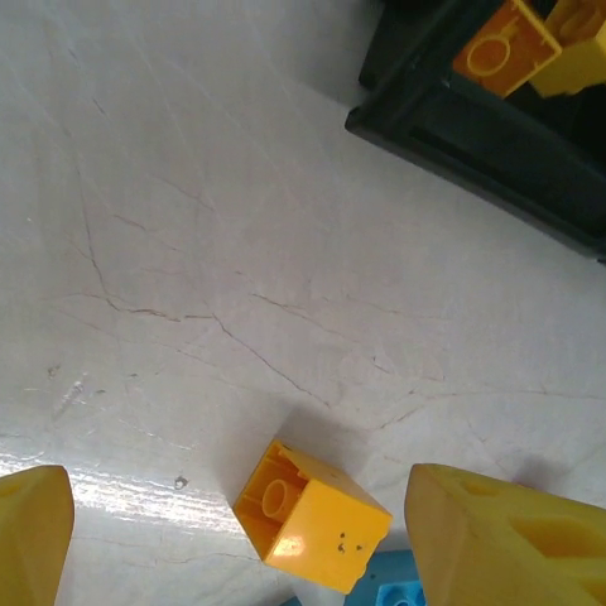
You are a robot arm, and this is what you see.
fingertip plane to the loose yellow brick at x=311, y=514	0.045 metres
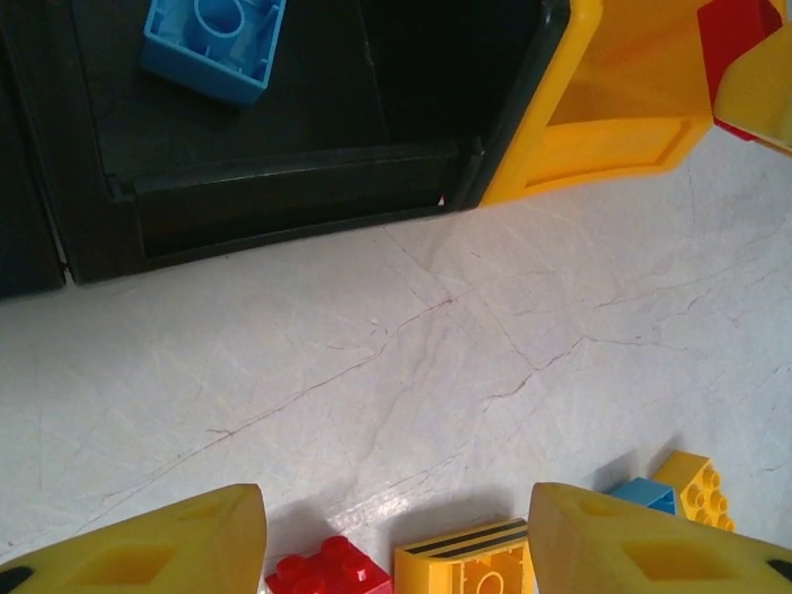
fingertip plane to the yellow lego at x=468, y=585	0.058 metres
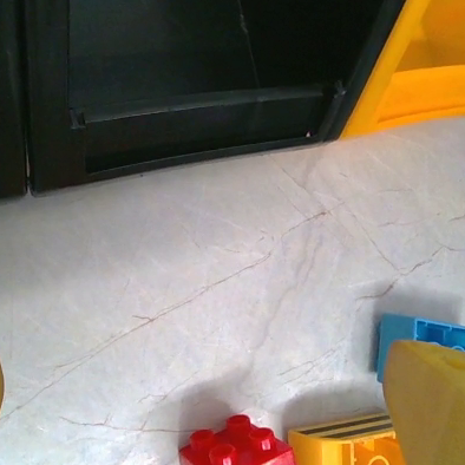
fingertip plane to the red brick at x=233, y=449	0.035 metres
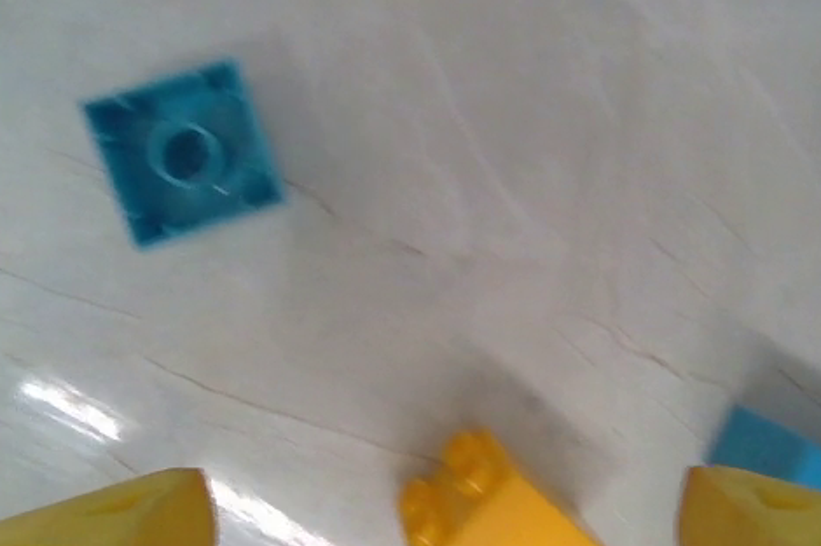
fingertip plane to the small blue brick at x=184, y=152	0.067 metres
